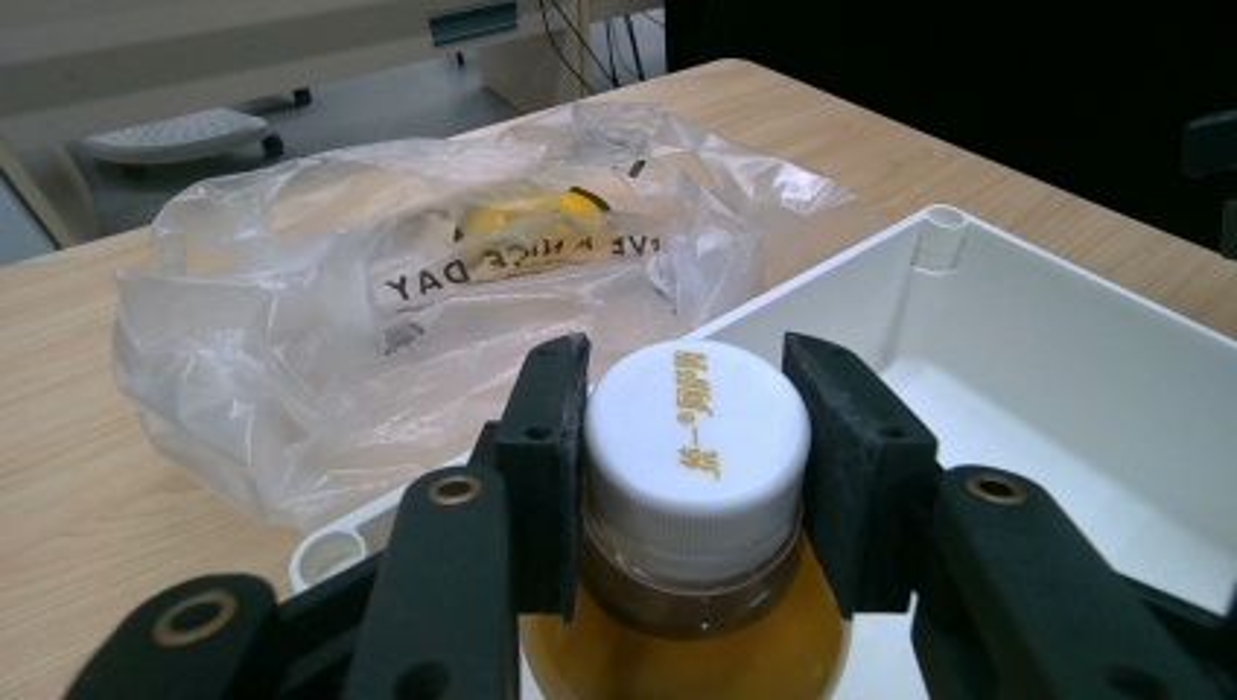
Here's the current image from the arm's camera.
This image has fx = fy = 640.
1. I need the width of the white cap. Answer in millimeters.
about 27 millimeters
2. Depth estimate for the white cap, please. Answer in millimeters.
about 84 millimeters
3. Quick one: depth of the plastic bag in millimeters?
about 279 millimeters
